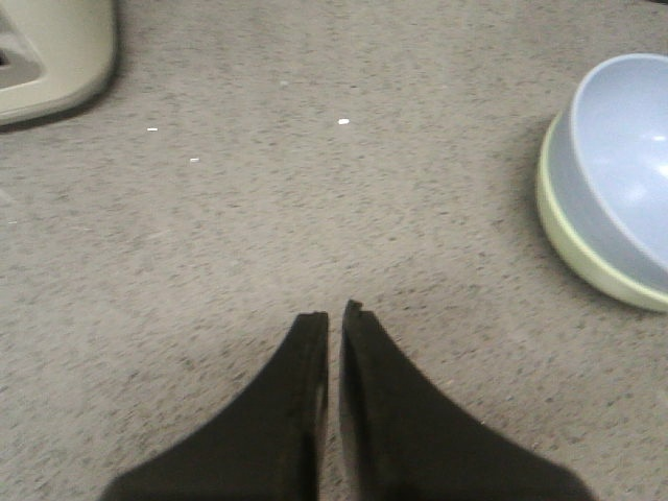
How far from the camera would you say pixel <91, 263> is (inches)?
I'd estimate 11.8 inches.
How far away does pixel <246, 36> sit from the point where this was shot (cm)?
I'd estimate 37.7 centimeters.
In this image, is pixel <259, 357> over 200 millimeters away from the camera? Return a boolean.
True
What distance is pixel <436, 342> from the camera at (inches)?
I'd say 11.0 inches.
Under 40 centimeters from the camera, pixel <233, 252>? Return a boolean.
True
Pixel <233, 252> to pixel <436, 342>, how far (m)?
The distance is about 0.127 meters.
